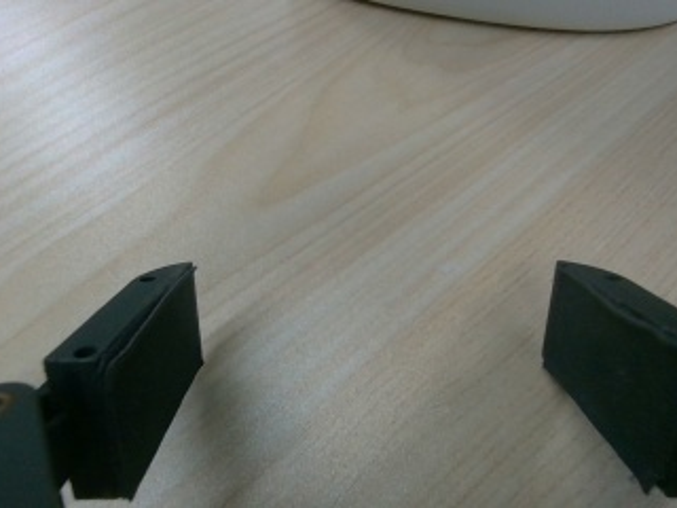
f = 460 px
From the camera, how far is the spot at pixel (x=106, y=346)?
Depth: 6.2 cm.
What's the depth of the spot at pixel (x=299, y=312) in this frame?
Close to 11.4 cm.
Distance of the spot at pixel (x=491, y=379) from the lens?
10.3 cm, roughly.
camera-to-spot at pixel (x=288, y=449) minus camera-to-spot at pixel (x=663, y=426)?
I'd say 3.4 cm.
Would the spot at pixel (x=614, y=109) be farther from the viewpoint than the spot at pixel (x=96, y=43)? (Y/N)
N
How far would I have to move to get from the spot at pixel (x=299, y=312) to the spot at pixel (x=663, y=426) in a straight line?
Straight line: 7.5 cm.
